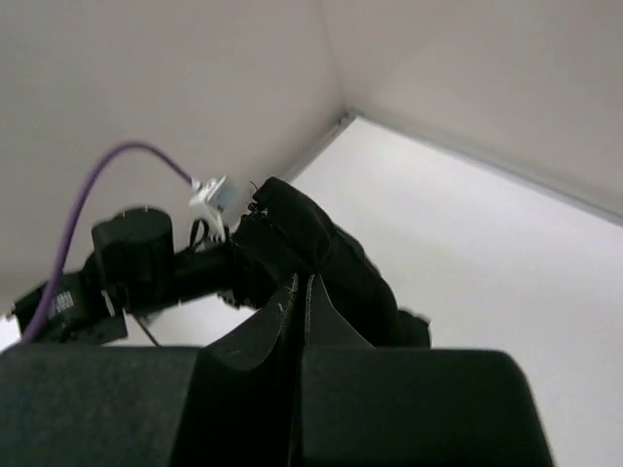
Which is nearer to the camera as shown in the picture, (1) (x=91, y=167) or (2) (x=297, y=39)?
(1) (x=91, y=167)

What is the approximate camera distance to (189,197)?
0.801 m

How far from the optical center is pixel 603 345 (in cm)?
56.6

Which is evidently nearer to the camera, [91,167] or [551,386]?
[551,386]

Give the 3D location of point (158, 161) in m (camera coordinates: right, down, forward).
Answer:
(-0.302, -0.128, 0.709)

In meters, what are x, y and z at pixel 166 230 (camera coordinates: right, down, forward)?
(-0.147, -0.001, 0.366)

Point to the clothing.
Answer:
(341, 268)

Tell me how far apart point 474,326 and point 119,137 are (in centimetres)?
66.8

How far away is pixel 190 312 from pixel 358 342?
0.757m

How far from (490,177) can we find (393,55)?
1.028 feet

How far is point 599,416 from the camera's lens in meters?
0.524

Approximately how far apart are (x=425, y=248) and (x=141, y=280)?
509 millimetres

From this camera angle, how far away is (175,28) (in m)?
0.610

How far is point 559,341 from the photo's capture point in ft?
1.915

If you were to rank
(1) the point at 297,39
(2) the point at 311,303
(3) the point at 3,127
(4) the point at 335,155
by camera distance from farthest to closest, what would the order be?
1. (4) the point at 335,155
2. (1) the point at 297,39
3. (3) the point at 3,127
4. (2) the point at 311,303

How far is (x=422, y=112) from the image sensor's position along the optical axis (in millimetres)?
838

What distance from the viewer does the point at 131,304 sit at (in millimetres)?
385

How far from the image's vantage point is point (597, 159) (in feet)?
2.065
